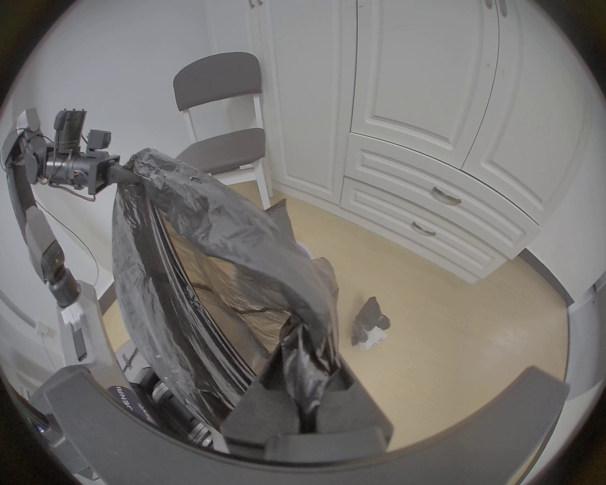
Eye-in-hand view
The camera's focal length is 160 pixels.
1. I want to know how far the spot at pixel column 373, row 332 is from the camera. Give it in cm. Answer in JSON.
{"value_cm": 43.5}
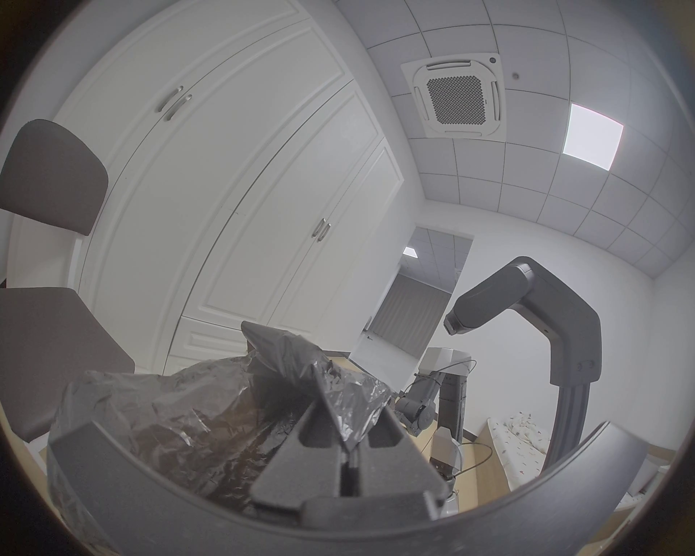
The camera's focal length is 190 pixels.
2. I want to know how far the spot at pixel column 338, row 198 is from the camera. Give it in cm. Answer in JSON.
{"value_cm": 92.7}
